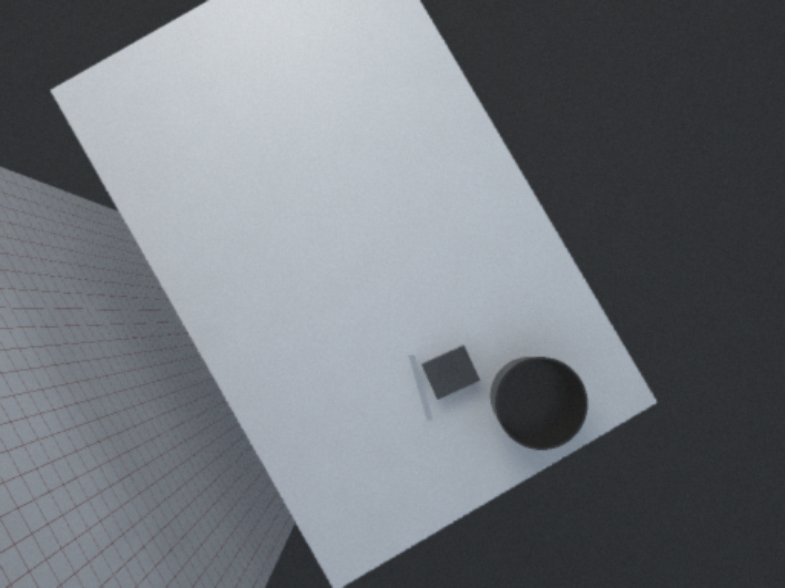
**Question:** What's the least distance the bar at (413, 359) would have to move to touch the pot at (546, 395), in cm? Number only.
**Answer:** 9.2

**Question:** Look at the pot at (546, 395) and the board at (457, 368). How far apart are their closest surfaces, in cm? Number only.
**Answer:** 2.0

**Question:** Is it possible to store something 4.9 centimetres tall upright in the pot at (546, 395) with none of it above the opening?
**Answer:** yes

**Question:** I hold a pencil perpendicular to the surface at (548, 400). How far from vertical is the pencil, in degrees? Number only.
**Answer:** 0

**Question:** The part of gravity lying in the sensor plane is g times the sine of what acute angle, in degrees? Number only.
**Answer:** 2

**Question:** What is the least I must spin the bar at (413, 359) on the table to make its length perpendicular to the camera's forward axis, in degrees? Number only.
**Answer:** 74

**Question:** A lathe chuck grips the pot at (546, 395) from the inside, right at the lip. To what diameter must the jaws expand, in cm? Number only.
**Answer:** 12.4

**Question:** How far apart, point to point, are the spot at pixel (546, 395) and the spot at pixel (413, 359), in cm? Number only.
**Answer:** 21.2

